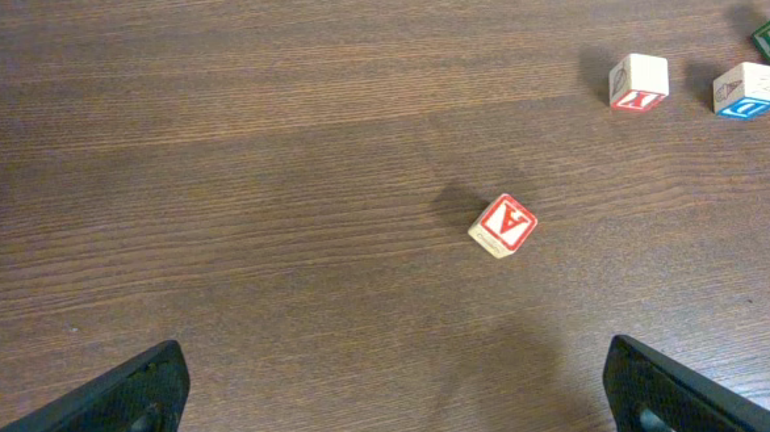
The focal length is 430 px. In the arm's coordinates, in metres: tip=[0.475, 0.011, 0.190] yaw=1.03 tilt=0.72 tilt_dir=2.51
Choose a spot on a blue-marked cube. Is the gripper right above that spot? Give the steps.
Blue-marked cube: at (747, 87)
Going straight down, the gripper lands at: (375, 338)
Error right in the picture ≈ 0.281 m
Error up in the picture ≈ 0.185 m
Picture right, in the arm's axes = (cos(yaw), sin(yaw)) = (cos(1.03), sin(1.03)) = (0.515, 0.857)
Picture up, in the arm's axes = (-sin(yaw), cos(yaw)) = (-0.857, 0.515)
Move = error right × picture right + error up × picture up = 0.281 × (0.515, 0.857) + 0.185 × (-0.857, 0.515) = (-0.014, 0.336) m
Target = tip + move = (0.475, 0.011) + (-0.014, 0.336) = (0.461, 0.347) m
Length of the move = √((-0.014)² + 0.336²) = 0.336 m
Lined up (within 0.02 m)? 0.336 ≥ 0.02, so no
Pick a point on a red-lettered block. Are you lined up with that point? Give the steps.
Red-lettered block: at (501, 229)
Going straight down, the gripper lands at: (375, 338)
Error right in the picture ≈ 0.080 m
Error up in the picture ≈ 0.069 m
Picture right, in the arm's axes = (cos(yaw), sin(yaw)) = (cos(1.03), sin(1.03)) = (0.515, 0.857)
Picture up, in the arm's axes = (-sin(yaw), cos(yaw)) = (-0.857, 0.515)
Move = error right × picture right + error up × picture up = 0.080 × (0.515, 0.857) + 0.069 × (-0.857, 0.515) = (-0.018, 0.104) m
Target = tip + move = (0.475, 0.011) + (-0.018, 0.104) = (0.457, 0.115) m
Length of the move = √((-0.018)² + 0.104²) = 0.106 m
Lined up (within 0.02 m)? 0.106 ≥ 0.02, so no
